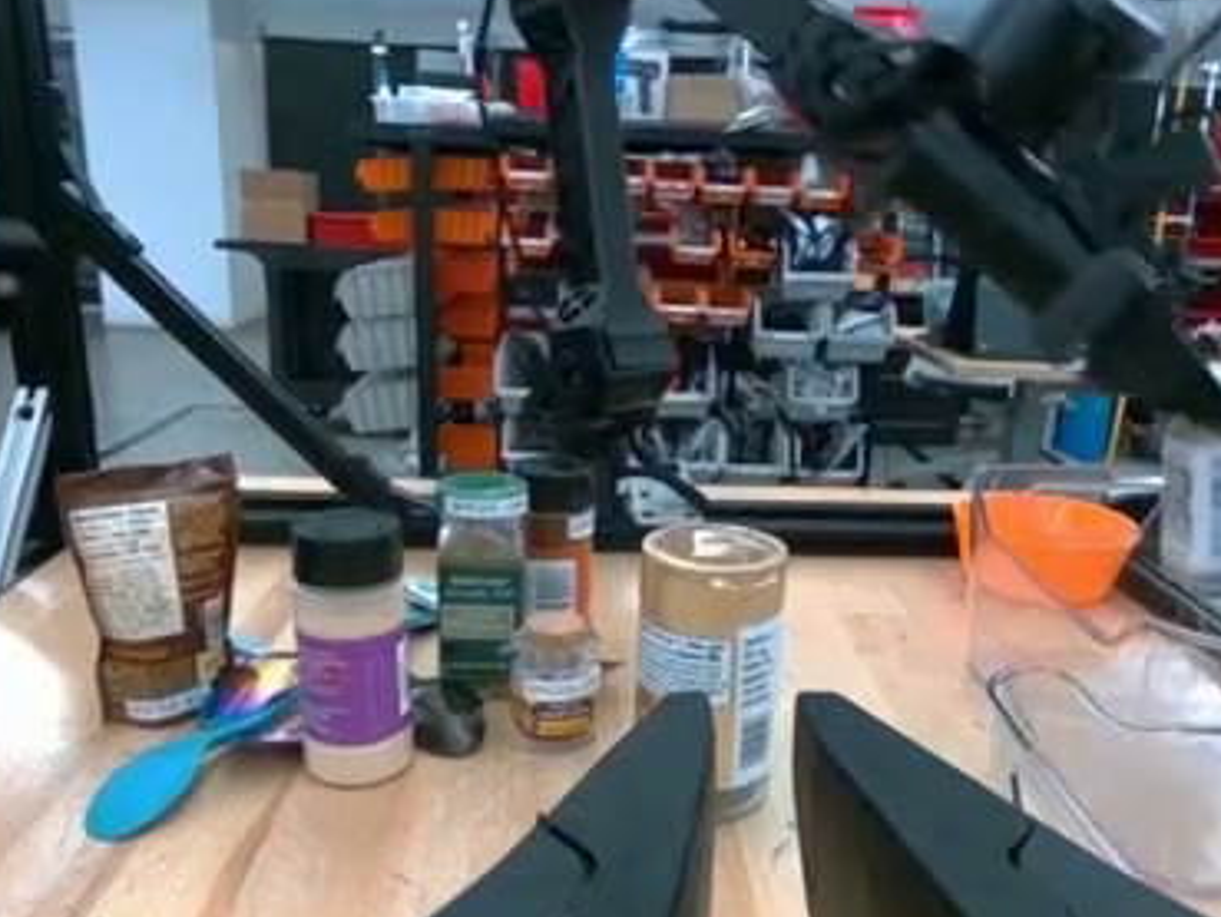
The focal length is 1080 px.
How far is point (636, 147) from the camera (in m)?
2.239
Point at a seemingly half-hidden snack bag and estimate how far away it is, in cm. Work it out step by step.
Location: (147, 514)
Edges: (144, 468), (175, 715)
Size in pixels = √((175 − 144)² + (715 − 468)²) = 249 px
Physical size ≈ 11.1 cm
Depth = focal length × physical size ÷ size in pixels = 1080 × 11.1 ÷ 249 = 48.1 cm
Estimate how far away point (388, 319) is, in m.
2.668
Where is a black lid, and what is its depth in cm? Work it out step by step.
Location: (345, 541)
Edges: (296, 549), (402, 549)
Size in pixels = 402 − 296 = 106 px
Physical size ≈ 4.1 cm
Depth = focal length × physical size ÷ size in pixels = 1080 × 4.1 ÷ 106 = 41.8 cm
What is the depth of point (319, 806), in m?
0.433
